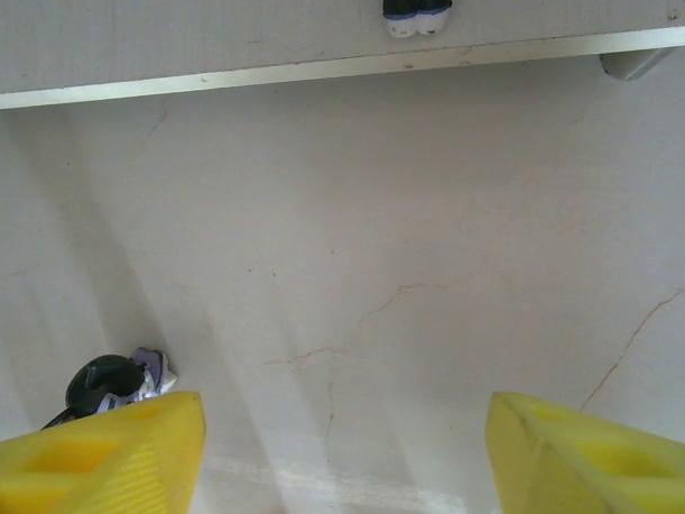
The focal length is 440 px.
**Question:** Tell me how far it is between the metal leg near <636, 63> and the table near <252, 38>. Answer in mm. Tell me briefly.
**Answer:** Best guess: 169 millimeters.

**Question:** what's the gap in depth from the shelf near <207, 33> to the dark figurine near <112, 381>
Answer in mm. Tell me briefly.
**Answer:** Something like 30 millimeters.

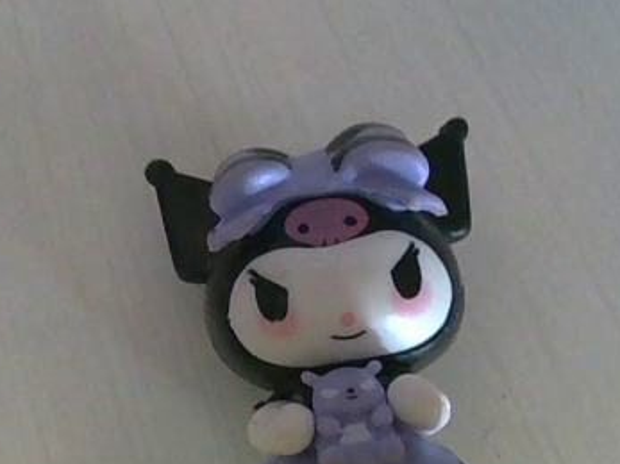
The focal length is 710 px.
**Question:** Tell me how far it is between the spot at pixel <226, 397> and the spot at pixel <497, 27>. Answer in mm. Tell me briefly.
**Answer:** Best guess: 93 millimeters.

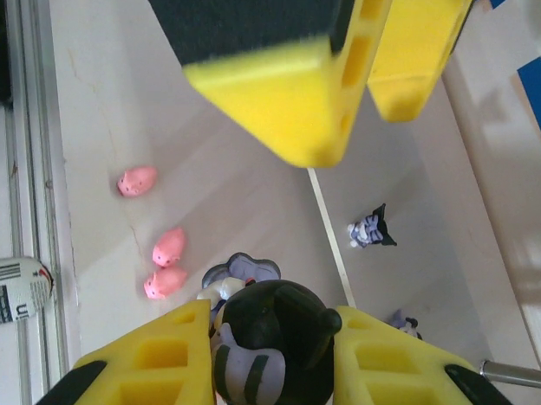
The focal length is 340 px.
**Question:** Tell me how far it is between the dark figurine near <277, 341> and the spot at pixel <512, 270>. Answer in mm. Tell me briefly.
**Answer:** Best guess: 731 millimeters.

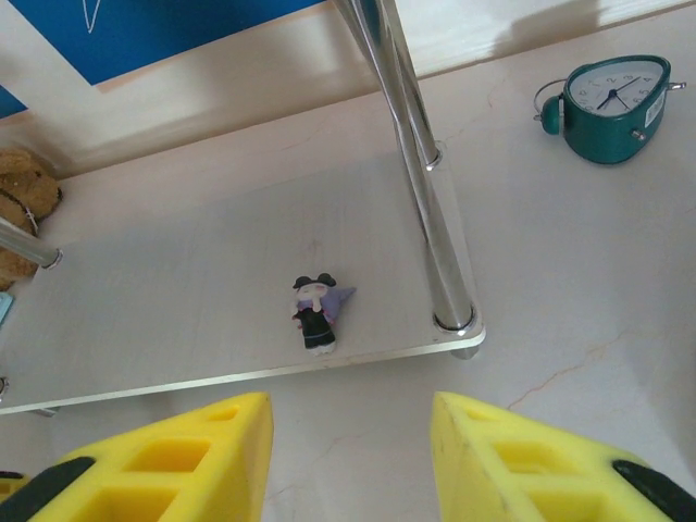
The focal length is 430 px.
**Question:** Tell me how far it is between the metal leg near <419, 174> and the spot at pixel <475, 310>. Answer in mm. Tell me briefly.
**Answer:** Best guess: 153 millimeters.

